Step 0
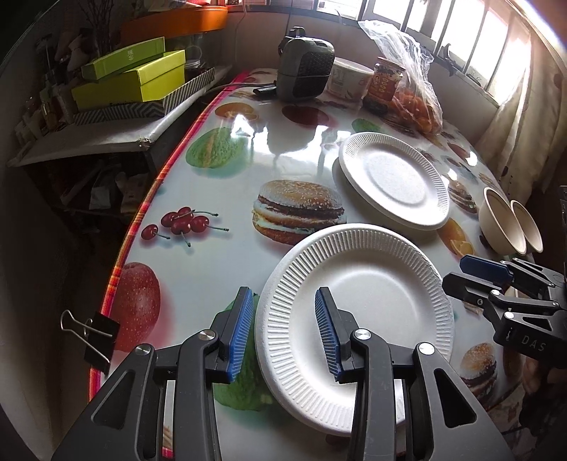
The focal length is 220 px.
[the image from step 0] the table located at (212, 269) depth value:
17.1 cm
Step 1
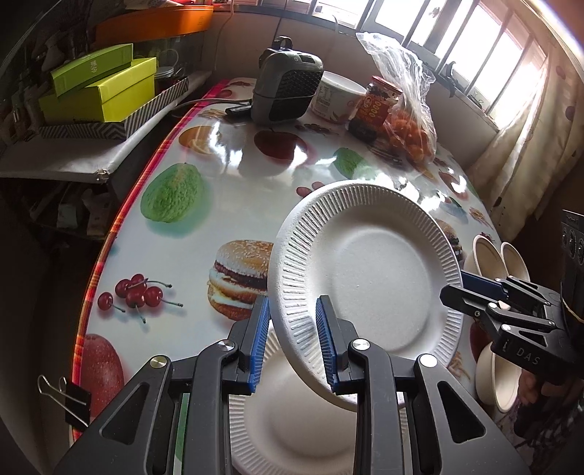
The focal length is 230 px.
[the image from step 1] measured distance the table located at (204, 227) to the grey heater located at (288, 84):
23.7 cm
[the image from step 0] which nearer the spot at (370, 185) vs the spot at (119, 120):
the spot at (370, 185)
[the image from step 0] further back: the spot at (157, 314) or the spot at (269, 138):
the spot at (269, 138)
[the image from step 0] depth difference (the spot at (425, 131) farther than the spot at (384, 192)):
15.1 cm
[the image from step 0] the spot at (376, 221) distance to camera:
21.8 cm
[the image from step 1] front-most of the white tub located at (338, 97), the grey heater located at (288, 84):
the grey heater
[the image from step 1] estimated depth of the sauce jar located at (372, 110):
34.4 cm
